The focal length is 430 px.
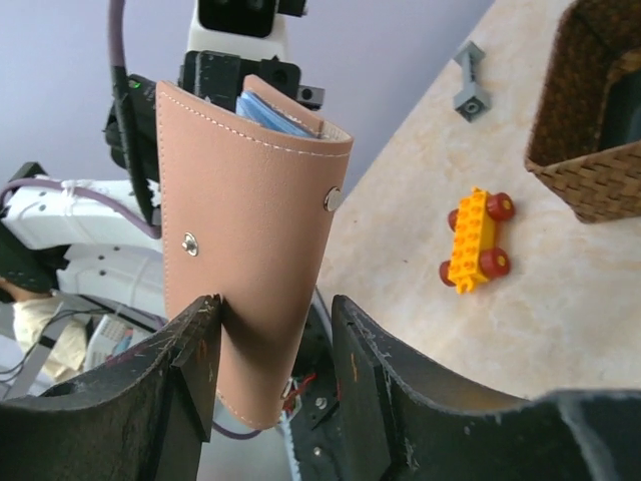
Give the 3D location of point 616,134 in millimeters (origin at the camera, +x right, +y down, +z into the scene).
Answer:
(252, -90, 388)

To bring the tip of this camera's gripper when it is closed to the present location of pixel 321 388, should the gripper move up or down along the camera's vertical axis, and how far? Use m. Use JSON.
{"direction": "down", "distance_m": 0.159}

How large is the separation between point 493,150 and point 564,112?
0.425 ft

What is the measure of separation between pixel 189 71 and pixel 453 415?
219 mm

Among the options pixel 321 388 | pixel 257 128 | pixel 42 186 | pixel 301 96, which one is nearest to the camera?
pixel 257 128

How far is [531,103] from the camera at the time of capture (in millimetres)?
506

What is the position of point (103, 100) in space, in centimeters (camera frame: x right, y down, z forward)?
(-34.7, -22.4, 66.4)

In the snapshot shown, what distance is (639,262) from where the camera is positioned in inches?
12.79

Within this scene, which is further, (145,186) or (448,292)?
(448,292)

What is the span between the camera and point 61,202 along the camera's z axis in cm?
39.0

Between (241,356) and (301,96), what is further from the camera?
(301,96)

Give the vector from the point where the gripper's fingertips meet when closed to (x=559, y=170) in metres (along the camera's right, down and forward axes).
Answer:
(0.188, -0.072, 0.179)

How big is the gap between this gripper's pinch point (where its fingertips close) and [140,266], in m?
0.39

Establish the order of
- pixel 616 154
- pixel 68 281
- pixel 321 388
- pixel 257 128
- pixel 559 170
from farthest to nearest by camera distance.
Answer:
pixel 321 388 > pixel 68 281 > pixel 559 170 > pixel 616 154 > pixel 257 128

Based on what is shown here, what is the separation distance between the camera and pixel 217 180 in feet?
0.40

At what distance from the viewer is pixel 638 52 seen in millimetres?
418

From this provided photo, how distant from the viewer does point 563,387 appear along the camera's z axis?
12.65 inches

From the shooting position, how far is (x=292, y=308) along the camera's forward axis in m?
0.13

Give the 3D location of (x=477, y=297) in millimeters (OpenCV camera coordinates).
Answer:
(148, 54, 425)

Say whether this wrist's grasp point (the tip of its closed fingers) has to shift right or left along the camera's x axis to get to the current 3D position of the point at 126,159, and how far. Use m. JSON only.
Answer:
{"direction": "left", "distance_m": 0.122}

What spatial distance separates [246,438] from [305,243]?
0.58 m

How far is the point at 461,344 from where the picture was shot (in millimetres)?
413

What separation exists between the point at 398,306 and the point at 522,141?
0.23 m

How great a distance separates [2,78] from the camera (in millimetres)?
621

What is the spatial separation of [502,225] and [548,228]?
5.1cm

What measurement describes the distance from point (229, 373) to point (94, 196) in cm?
30.5

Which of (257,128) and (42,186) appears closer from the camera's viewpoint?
(257,128)
